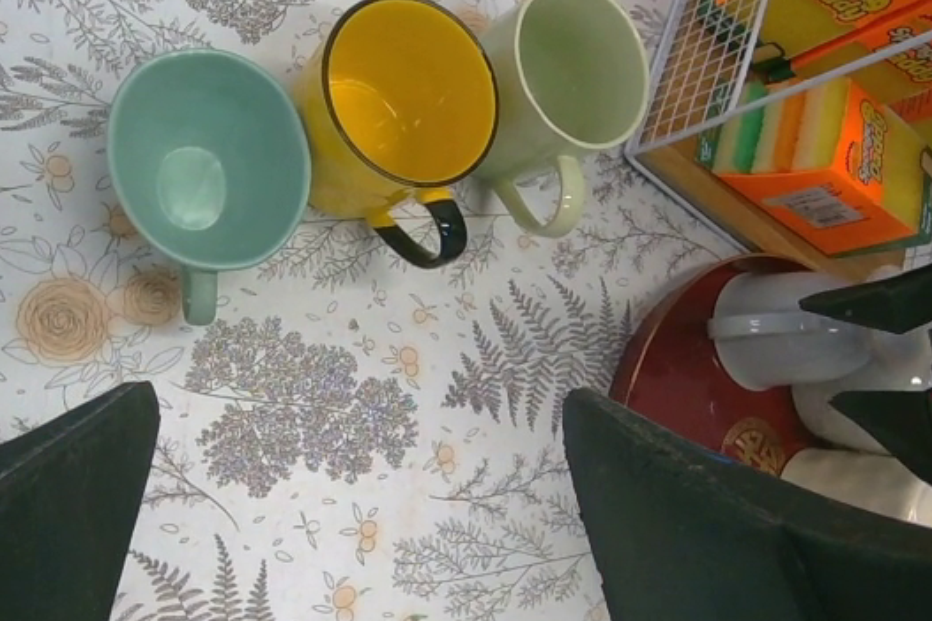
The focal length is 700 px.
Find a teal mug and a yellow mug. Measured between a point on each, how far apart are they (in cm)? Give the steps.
Teal mug: at (207, 144), depth ≈ 34.3 cm
Yellow mug: at (397, 94), depth ≈ 36.8 cm
Difference across the image ≈ 10.0 cm
Depth difference = 36.8 − 34.3 = 2.5 cm
Total distance = √(difference across the image² + depth difference²) = √(10.0² + 2.5²) = 10.3 cm
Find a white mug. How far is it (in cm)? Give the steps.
Position in the image: (770, 342)
Opposite edges: (779, 275), (795, 383)
Size in pixels = √((795 − 779)² + (383 − 275)²) = 109 px
Real size ≈ 7.4 cm
Distance = focal length × real size / size in pixels = 700 × 7.4 / 109 = 47.5 cm
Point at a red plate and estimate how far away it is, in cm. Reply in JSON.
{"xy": [671, 377], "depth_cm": 46.6}
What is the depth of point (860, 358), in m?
0.418
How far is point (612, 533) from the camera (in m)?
0.120
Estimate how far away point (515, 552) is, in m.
0.409
